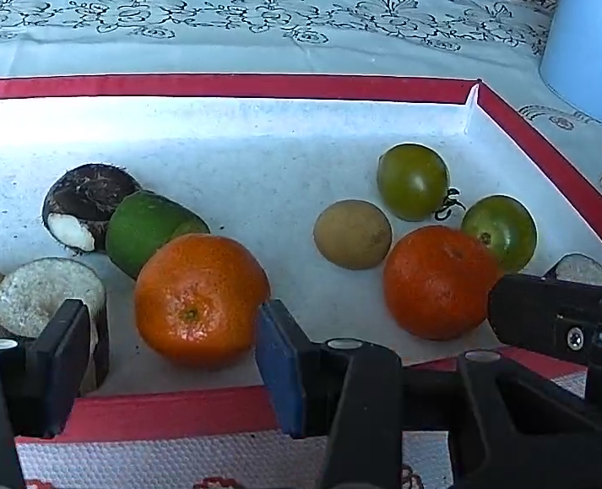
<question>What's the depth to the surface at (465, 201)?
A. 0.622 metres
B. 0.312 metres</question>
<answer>B</answer>
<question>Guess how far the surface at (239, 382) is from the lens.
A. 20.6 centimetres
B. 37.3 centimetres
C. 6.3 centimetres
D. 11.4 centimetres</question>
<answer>A</answer>
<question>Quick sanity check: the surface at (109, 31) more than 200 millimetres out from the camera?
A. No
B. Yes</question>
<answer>B</answer>
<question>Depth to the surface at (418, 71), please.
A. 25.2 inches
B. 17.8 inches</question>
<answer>B</answer>
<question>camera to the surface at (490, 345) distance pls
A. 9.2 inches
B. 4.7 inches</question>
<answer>A</answer>
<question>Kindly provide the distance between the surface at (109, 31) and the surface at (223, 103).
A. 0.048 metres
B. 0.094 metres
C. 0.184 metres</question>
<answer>C</answer>
